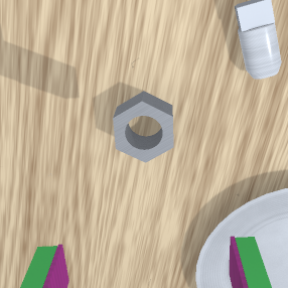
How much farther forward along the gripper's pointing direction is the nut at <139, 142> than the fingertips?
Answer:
10.8cm
